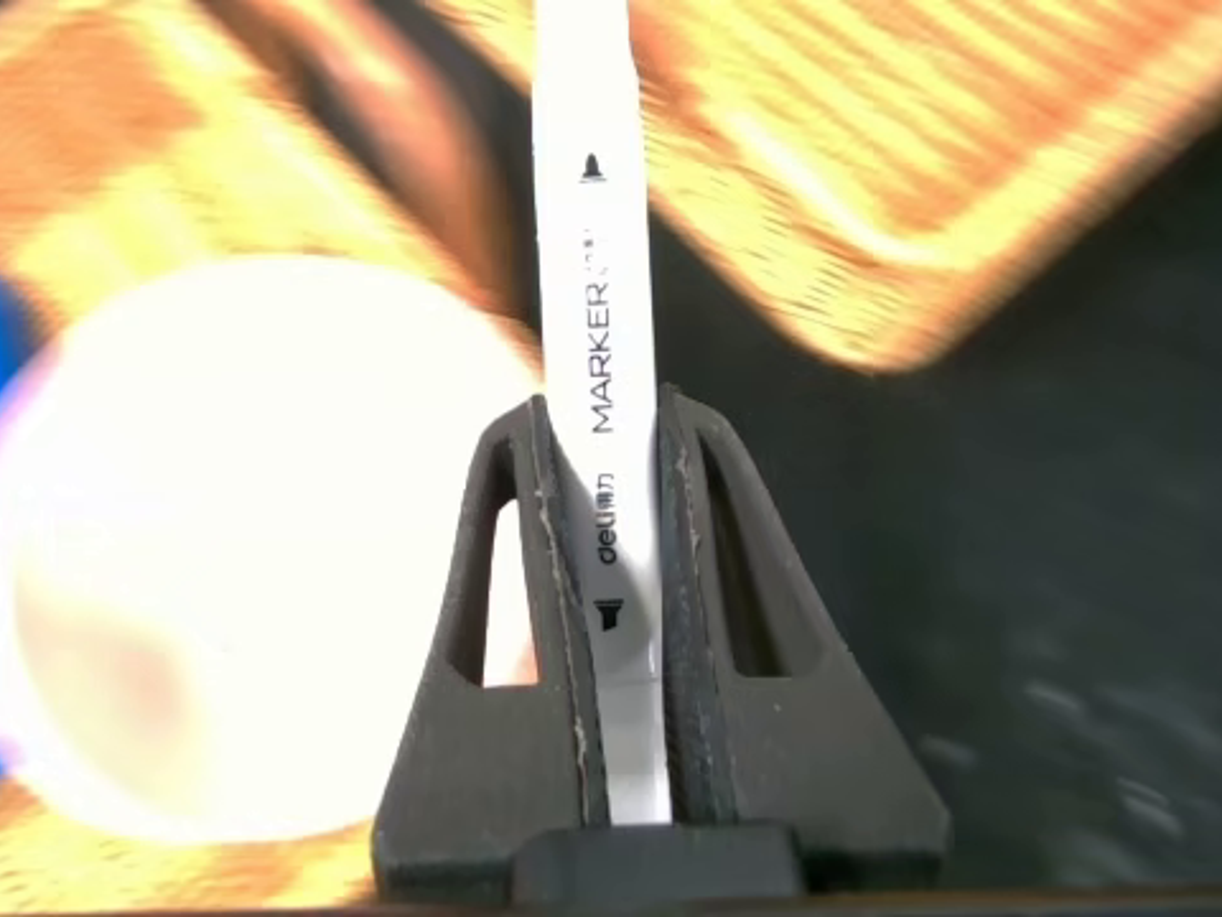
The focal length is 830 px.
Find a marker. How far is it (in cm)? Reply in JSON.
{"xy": [599, 434], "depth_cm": 10.7}
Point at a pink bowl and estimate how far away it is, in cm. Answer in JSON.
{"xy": [243, 561], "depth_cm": 26.4}
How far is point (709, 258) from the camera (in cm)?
31.2
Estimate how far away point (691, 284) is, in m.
0.31
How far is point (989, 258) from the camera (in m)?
0.24
